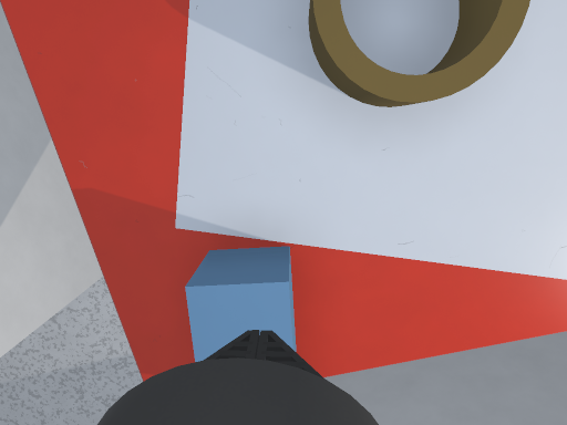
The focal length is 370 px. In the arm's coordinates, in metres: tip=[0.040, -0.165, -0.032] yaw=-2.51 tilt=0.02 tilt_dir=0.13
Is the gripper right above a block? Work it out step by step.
Block: at (240, 297)
Going straight down, the gripper lands at: (266, 299)
Offset right in the image: about -0.014 m
Offset up in the image: about 0.001 m
Image right, in the arm's axes = (cos(yaw), sin(yaw)) = (cos(-2.51), sin(-2.51)) = (-0.807, -0.590)
Image up, in the arm's axes = (-sin(yaw), cos(yaw)) = (0.590, -0.807)
Move = offset right * image right + offset up * image up = -0.014 * (-0.807, -0.590) + 0.001 * (0.590, -0.807) = (0.012, 0.007) m
Goal = tip + move = (0.040, -0.165) + (0.012, 0.007) = (0.052, -0.158) m
Length of the move = sqrt(0.012^2 + 0.007^2) = 0.014 m
Lined up (within 0.02 m)? 0.014 < 0.02, so yes
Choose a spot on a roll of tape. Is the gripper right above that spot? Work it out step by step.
Roll of tape: at (370, 81)
Going straight down, the gripper lands at: (266, 299)
Offset right in the image: about 0.050 m
Offset up in the image: about 0.113 m
Image right, in the arm's axes = (cos(yaw), sin(yaw)) = (cos(-2.51), sin(-2.51)) = (-0.807, -0.590)
Image up, in the arm's axes = (-sin(yaw), cos(yaw)) = (0.590, -0.807)
Move = offset right * image right + offset up * image up = 0.050 * (-0.807, -0.590) + 0.113 * (0.590, -0.807) = (0.026, -0.121) m
Goal = tip + move = (0.040, -0.165) + (0.026, -0.121) = (0.066, -0.286) m
Length of the move = sqrt(0.026^2 + (-0.121)^2) = 0.124 m
Lined up (within 0.02 m)? 0.124 >= 0.02, so no
